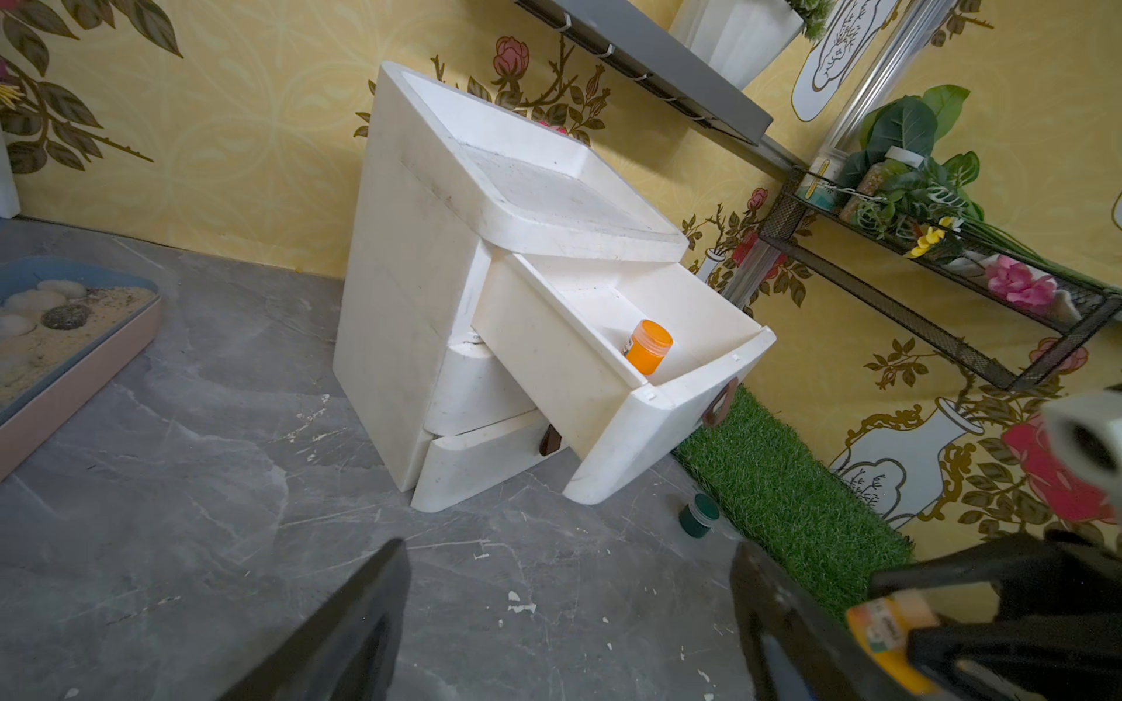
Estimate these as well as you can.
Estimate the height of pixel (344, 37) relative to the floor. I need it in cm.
It's 26.6 centimeters up.

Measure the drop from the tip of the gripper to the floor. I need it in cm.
The drop is 22.9 centimeters.

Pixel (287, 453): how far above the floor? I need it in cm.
Its height is 0.0 centimeters.

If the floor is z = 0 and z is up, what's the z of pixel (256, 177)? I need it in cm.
Its height is 9.3 centimeters.

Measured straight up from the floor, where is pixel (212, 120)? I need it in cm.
Its height is 14.0 centimeters.

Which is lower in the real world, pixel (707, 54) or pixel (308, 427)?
Pixel (308, 427) is lower.

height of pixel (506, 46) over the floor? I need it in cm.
It's 33.3 centimeters up.

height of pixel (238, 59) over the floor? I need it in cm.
Its height is 20.7 centimeters.

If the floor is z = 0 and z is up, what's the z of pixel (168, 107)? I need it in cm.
Its height is 13.9 centimeters.

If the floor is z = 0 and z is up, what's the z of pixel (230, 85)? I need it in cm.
It's 18.0 centimeters up.

